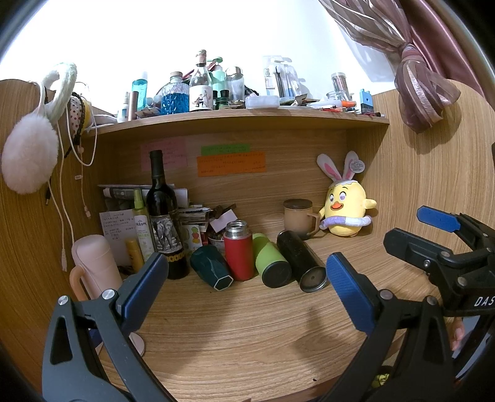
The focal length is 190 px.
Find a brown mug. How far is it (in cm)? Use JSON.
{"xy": [298, 210], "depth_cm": 53.6}
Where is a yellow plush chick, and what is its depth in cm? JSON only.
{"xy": [346, 203], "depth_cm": 51.0}
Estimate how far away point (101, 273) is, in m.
0.23
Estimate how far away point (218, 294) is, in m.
0.35
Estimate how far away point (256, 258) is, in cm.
40.3
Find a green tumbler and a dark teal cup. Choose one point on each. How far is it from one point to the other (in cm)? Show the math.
Green tumbler: pixel (274, 268), depth ~ 34.9 cm
Dark teal cup: pixel (207, 260), depth ~ 37.7 cm
Difference across the image ~ 13.6 cm
Depth difference = 37.7 - 34.9 = 2.8 cm
Total distance = sqrt(difference across the image**2 + depth difference**2) = sqrt(13.6**2 + 2.8**2) = 13.9 cm
